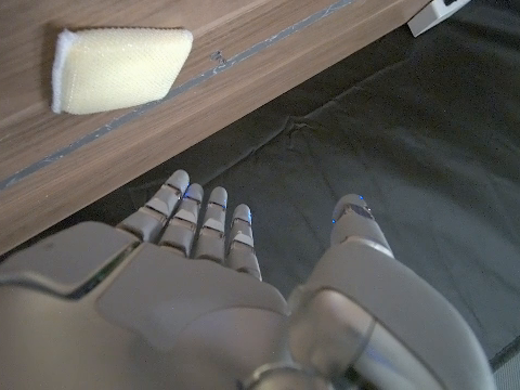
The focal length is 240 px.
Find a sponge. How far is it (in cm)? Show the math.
Pixel: (120, 67)
Edge pixels: (51, 70), (180, 70)
Span in the image = 180 − 51 = 129 px
Real span ≈ 10.2 cm
Distance = focal length × real span / span in the image = 240 × 10.2 / 129 = 19.0 cm
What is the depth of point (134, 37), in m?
0.171
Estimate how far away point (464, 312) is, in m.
0.620
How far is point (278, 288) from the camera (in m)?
0.566
